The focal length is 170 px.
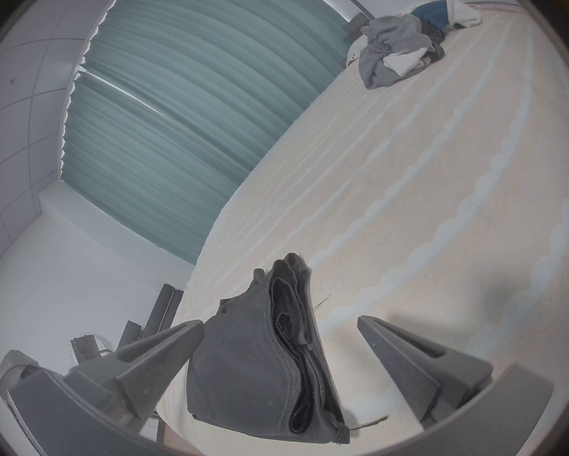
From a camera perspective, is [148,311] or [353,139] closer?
[353,139]

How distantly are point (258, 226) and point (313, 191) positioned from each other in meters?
0.187

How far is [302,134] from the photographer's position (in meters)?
0.649

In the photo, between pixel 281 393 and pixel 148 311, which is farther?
pixel 148 311

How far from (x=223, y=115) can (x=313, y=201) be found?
1492mm

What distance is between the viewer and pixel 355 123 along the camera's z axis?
1.050 feet

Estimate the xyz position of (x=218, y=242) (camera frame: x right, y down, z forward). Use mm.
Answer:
(-302, 67, 739)

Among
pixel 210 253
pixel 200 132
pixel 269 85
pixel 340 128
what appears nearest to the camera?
pixel 340 128

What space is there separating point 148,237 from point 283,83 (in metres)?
2.446

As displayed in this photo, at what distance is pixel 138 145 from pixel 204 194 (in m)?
0.918

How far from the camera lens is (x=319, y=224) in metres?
0.233

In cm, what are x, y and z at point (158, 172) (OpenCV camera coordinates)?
(-133.8, -60.7, 150.2)

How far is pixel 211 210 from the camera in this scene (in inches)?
72.31

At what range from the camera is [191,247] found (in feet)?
6.967

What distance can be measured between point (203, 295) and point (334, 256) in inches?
19.00

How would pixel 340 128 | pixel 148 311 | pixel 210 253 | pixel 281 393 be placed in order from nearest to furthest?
pixel 281 393
pixel 340 128
pixel 210 253
pixel 148 311

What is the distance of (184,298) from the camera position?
727 mm

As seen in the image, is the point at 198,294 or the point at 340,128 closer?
the point at 340,128

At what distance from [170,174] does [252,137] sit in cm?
95.6

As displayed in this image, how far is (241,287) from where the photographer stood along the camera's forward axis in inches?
12.34

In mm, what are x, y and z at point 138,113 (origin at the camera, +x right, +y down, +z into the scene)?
(-1383, -1135, 1114)

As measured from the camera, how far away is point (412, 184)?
0.148 meters

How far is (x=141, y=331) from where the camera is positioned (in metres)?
1.300
